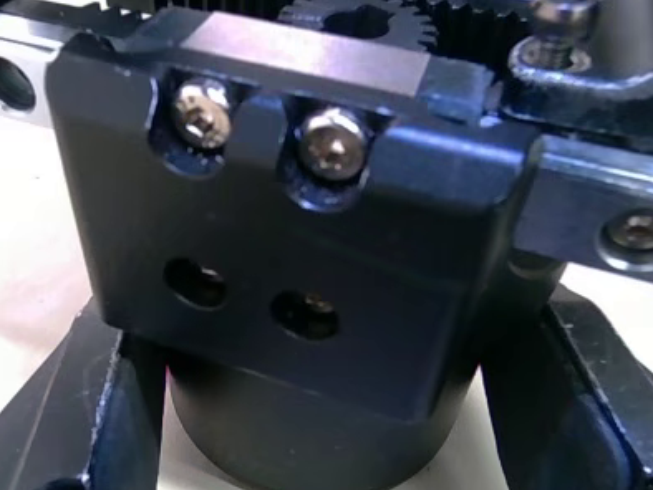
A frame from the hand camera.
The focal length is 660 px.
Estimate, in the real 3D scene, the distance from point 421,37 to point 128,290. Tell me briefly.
Roughly 1.4 inches.
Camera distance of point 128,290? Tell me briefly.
2.3 inches, roughly.
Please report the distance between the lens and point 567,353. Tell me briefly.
The camera is 2.8 inches from point 567,353.
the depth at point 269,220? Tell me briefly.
I'd say 2.0 inches.
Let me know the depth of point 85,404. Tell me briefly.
It's 2.4 inches away.
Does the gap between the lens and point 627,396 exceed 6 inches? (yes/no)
no
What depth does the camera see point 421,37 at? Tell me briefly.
2.5 inches or so.
